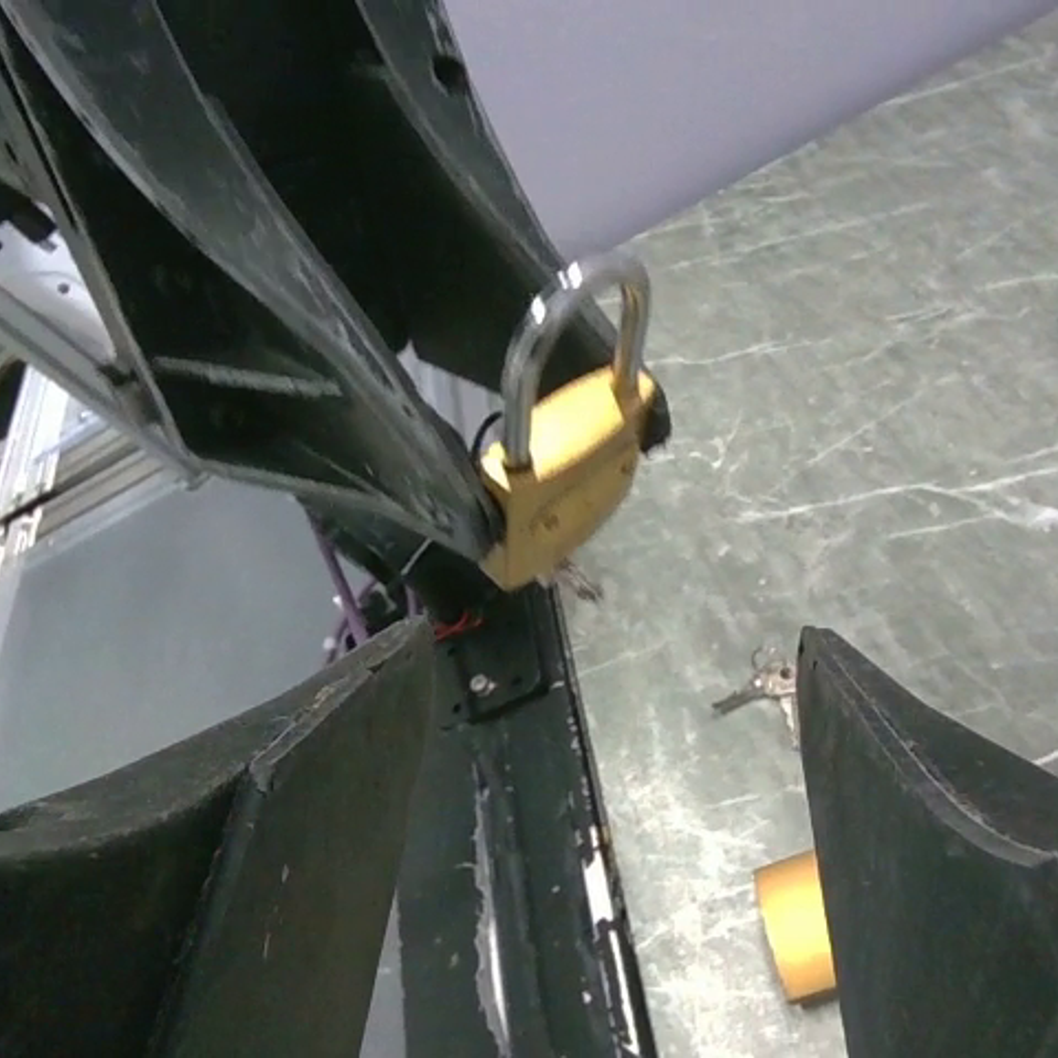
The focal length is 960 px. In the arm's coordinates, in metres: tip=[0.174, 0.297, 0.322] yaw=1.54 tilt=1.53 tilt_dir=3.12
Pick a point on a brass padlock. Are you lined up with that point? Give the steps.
Brass padlock: pixel (563, 461)
Where the gripper would land if lowered vertically: (957, 1017)
Gap right in the image ≈ -0.005 m
Gap up in the image ≈ 0.031 m
Image right, in the arm's axes = (cos(yaw), sin(yaw)) = (cos(1.54), sin(1.54)) = (0.031, 1.000)
Image up, in the arm's axes = (-sin(yaw), cos(yaw)) = (-1.000, 0.031)
Move = gap right * image right + gap up * image up = -0.005 * (0.031, 1.000) + 0.031 * (-1.000, 0.031) = (-0.031, -0.004) m
Target = tip + move = (0.174, 0.297) + (-0.031, -0.004) = (0.143, 0.293) m
Distance to move = sqrt((-0.031)^2 + (-0.004)^2) = 0.031 m
Lined up (within 0.02 m)? 0.031 >= 0.02, so no
